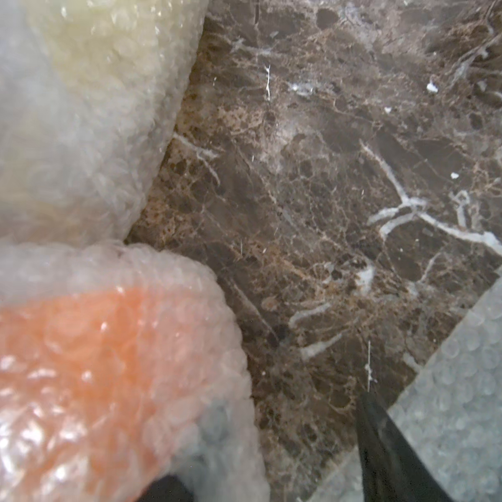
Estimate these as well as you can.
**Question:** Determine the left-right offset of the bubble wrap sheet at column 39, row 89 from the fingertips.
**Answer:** The left-right offset of the bubble wrap sheet at column 39, row 89 with respect to the end effector is 3.6 inches to the left.

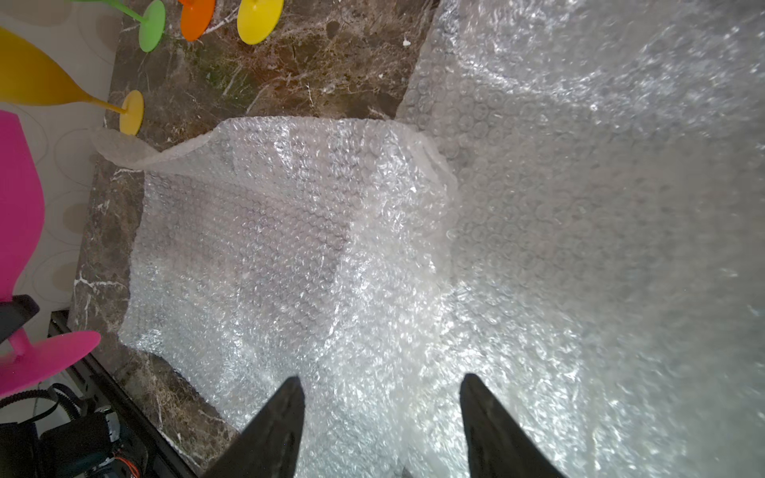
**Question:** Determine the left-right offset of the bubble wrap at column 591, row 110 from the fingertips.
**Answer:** The left-right offset of the bubble wrap at column 591, row 110 with respect to the end effector is 4.4 inches to the right.

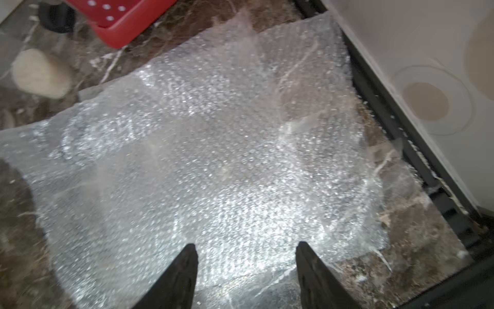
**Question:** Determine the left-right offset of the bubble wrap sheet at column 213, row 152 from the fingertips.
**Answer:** The left-right offset of the bubble wrap sheet at column 213, row 152 with respect to the end effector is 1.9 inches to the left.

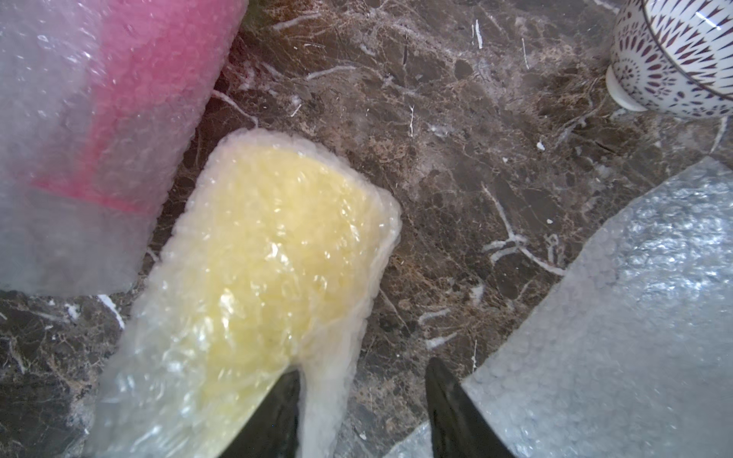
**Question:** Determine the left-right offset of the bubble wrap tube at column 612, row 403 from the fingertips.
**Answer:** The left-right offset of the bubble wrap tube at column 612, row 403 with respect to the end effector is 6.5 inches to the right.

